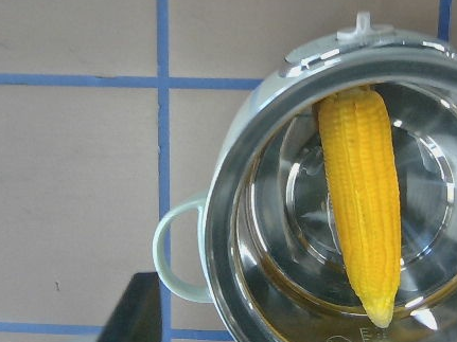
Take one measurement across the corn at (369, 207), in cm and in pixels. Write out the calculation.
Physical size: about 4.5 cm
Endpoints: (335, 213), (398, 203)
Size in the image = sqrt((398 - 335)^2 + (213 - 203)^2) = 64 px
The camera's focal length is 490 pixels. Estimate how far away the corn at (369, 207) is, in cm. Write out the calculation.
Distance from the camera = focal length * physical size / size in the image = 490 * 4.5 / 64 = 34.5 cm
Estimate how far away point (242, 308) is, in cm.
31.2
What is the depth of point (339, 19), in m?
0.411
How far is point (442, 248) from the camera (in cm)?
39.8
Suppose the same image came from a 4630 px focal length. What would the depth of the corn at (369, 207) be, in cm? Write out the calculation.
Distance from the camera = focal length * physical size / size in the image = 4630 * 4.5 / 64 = 325.5 cm
